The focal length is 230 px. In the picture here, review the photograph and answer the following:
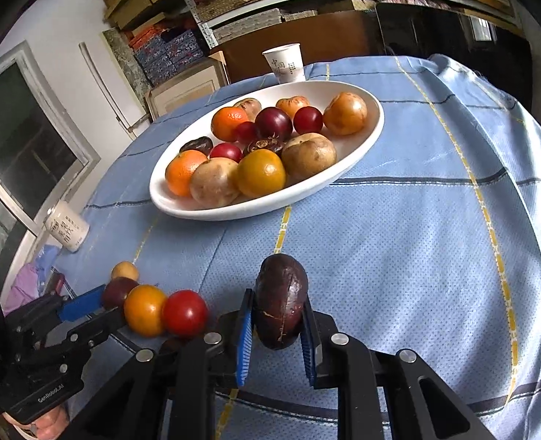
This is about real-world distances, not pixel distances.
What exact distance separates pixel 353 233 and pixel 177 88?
1.50 metres

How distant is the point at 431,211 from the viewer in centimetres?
13.1

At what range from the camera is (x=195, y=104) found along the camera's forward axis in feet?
1.81

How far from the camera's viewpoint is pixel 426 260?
11.3cm

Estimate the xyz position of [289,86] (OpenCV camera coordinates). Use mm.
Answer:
(27, -197, 291)

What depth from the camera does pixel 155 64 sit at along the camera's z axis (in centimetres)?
118.4

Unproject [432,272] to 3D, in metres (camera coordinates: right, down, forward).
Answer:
(0.097, 0.029, 0.107)

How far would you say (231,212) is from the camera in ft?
0.47

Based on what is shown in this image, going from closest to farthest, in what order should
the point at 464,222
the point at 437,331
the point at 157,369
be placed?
the point at 157,369 < the point at 437,331 < the point at 464,222

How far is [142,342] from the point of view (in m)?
0.14

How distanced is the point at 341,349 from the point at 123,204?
369mm

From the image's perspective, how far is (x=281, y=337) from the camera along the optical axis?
0.293 feet

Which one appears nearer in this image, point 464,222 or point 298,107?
point 464,222

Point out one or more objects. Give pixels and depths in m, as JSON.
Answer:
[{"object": "dark passion fruit", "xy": [281, 306], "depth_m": 0.090}, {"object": "printed paper cup", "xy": [285, 64], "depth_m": 0.351}]

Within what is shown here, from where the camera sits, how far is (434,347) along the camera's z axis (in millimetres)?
81

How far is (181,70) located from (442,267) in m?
1.70

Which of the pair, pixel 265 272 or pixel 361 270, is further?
pixel 361 270

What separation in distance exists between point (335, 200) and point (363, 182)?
0.098ft
